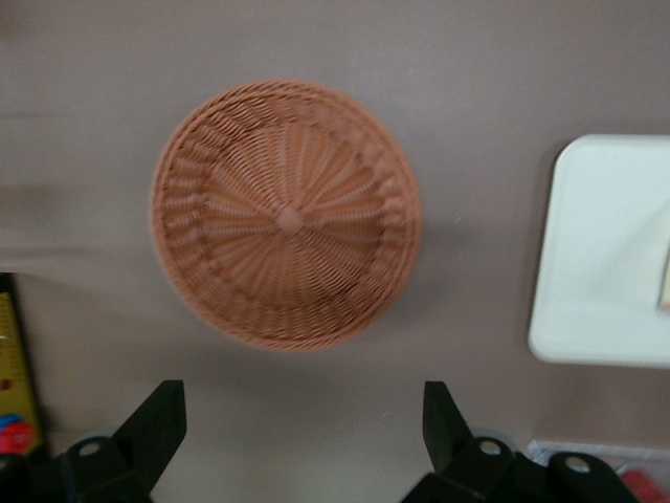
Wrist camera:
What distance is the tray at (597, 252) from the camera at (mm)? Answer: 472 millimeters.
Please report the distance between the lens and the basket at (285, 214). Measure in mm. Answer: 476 millimeters.
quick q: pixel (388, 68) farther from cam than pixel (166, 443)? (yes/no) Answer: Yes.
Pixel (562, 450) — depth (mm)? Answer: 540 millimeters.
